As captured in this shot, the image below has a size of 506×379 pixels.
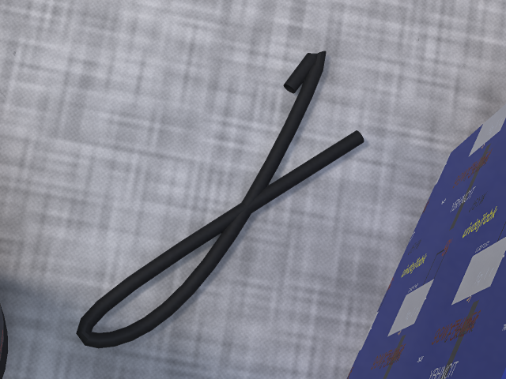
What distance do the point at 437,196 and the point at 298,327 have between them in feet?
0.270

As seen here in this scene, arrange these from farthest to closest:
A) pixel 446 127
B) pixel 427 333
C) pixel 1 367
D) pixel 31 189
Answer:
1. pixel 446 127
2. pixel 31 189
3. pixel 1 367
4. pixel 427 333

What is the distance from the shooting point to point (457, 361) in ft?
1.183

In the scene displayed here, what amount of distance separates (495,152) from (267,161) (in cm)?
11.6

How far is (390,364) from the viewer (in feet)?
1.483

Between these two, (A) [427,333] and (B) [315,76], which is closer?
(A) [427,333]

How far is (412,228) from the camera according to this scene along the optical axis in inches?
21.52

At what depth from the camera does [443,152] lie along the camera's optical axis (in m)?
0.557

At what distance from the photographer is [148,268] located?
51.9 cm

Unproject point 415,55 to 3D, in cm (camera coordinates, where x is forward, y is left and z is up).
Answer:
(56.7, -7.5, 6.2)

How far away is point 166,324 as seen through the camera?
0.520 m

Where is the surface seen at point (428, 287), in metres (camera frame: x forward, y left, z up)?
(0.453, -0.065, -0.036)

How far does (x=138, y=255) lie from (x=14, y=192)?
59mm

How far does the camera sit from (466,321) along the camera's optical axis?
1.227 feet

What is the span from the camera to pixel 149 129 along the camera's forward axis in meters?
0.540

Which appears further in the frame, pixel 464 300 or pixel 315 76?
pixel 315 76

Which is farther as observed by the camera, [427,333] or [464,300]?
[427,333]

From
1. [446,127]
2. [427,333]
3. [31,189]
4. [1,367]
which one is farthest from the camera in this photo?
[446,127]

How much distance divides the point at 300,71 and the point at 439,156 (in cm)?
7.4

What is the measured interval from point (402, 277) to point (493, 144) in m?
0.077

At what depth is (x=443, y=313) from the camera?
40.8 centimetres

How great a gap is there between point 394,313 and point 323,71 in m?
0.124

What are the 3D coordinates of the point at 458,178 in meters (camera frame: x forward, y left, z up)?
(0.505, -0.084, 0.005)
